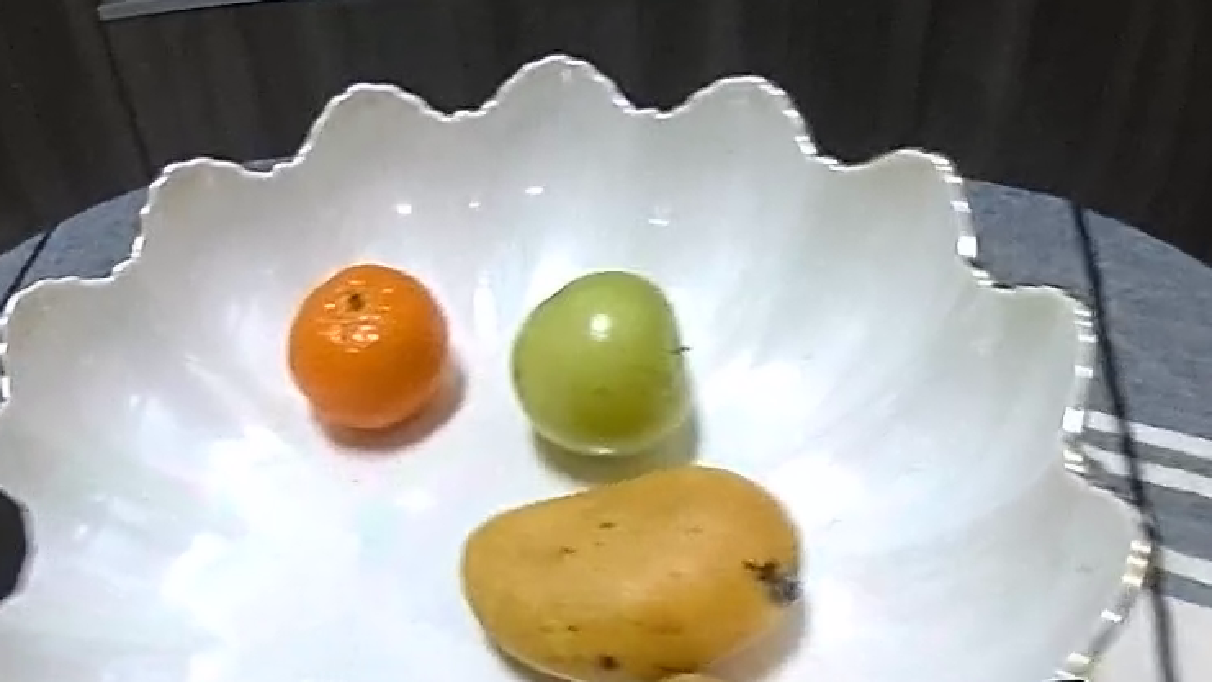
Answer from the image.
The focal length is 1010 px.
Q: If you pull the white bowl at (216, 555) toward the centre of the photo, on which side of it are you, left or right?
A: right
Q: Which way should the white bowl at (216, 555) slide to get closer to the centre of the photo, right or left?
A: right
